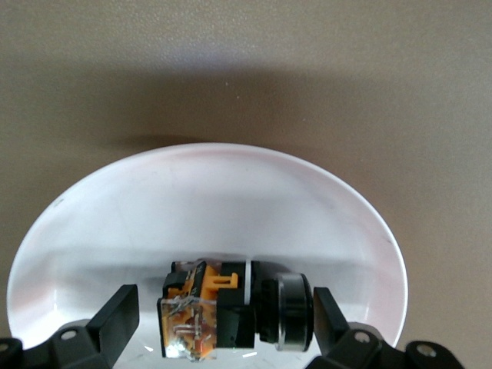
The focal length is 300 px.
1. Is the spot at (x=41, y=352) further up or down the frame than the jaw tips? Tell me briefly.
In the frame, the spot at (x=41, y=352) appears further down.
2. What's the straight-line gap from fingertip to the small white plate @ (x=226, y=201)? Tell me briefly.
My estimate: 5.9 cm.
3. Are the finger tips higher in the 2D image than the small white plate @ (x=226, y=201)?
No.
